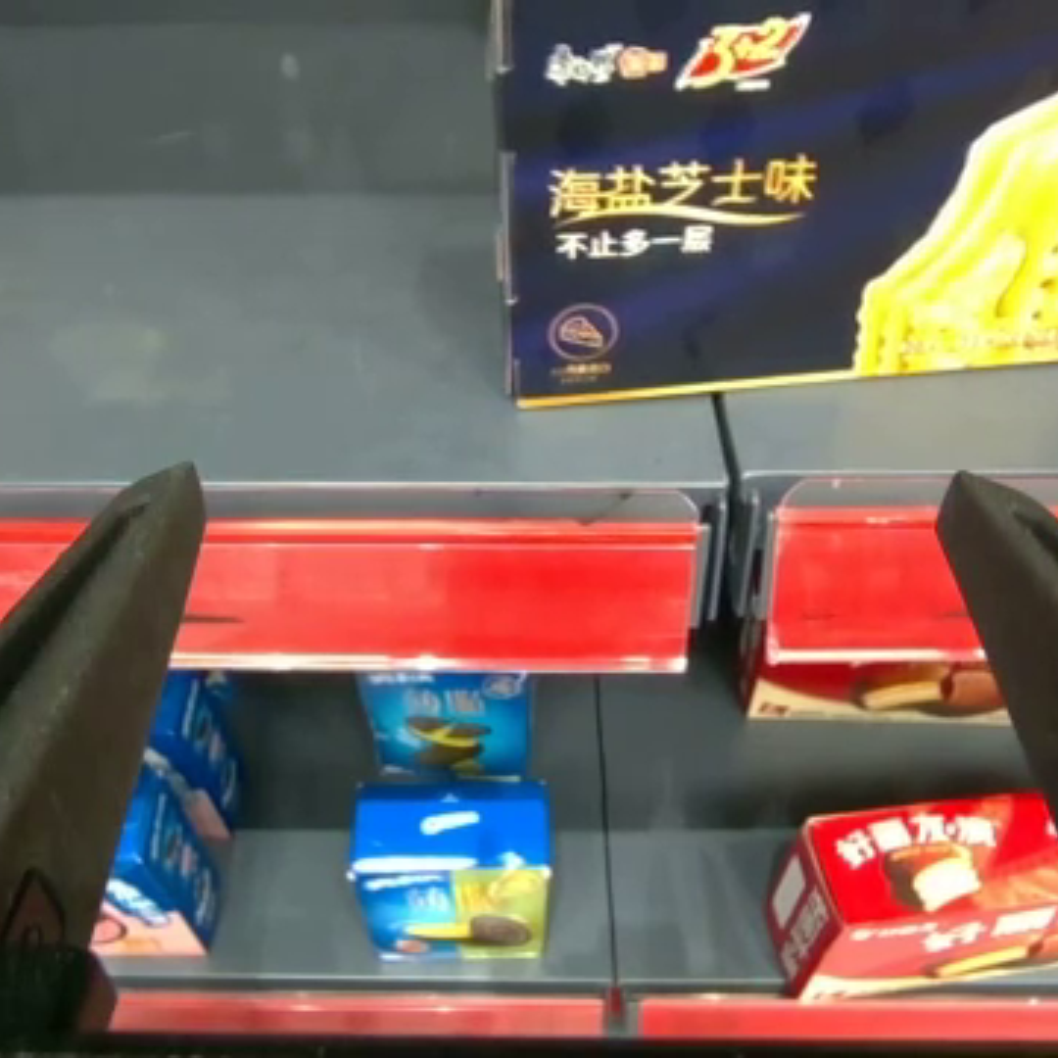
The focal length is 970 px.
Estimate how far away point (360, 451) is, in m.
0.246
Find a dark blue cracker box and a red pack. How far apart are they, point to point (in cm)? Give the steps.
Dark blue cracker box: at (451, 841), depth ≈ 46.2 cm
Red pack: at (921, 894), depth ≈ 46.2 cm
Gap in the image plane ≈ 22.8 cm
Depth gap = 46.2 - 46.2 = 0.0 cm
Distance = sqrt(gap in the image plane^2 + depth gap^2) = sqrt(22.8^2 + 0.0^2) = 22.8 cm
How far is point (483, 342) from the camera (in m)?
0.274
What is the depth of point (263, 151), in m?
0.346
